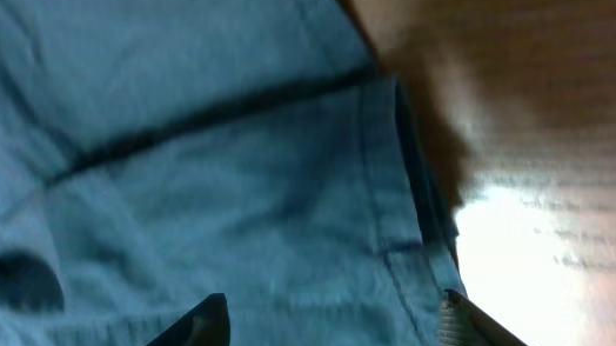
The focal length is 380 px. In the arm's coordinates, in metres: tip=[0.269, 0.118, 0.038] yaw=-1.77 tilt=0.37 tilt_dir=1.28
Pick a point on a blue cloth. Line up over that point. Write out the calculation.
Blue cloth: at (192, 165)
Spot straight below the gripper: (372, 247)
Error right in the picture ≈ -0.068 m
Error up in the picture ≈ 0.021 m
Picture right, in the arm's axes = (cos(yaw), sin(yaw)) = (cos(-1.77), sin(-1.77)) = (-0.198, -0.980)
Picture up, in the arm's axes = (-sin(yaw), cos(yaw)) = (0.980, -0.198)
Move = error right × picture right + error up × picture up = -0.068 × (-0.198, -0.980) + 0.021 × (0.980, -0.198) = (0.034, 0.062) m
Goal = tip + move = (0.269, 0.118) + (0.034, 0.062) = (0.303, 0.180) m
Distance to move = √(0.034² + 0.062²) = 0.071 m
Already lined up (within 0.02 m)? 0.071 ≥ 0.02, so no
